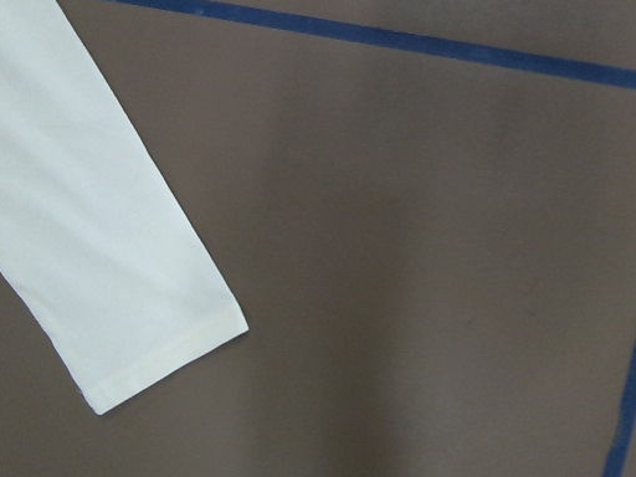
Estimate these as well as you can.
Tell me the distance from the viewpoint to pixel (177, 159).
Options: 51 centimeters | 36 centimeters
36 centimeters
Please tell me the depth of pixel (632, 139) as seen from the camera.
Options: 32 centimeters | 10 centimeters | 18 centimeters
32 centimeters
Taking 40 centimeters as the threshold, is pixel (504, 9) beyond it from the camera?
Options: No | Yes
No
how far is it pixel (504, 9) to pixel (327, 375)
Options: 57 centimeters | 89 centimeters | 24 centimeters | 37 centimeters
24 centimeters
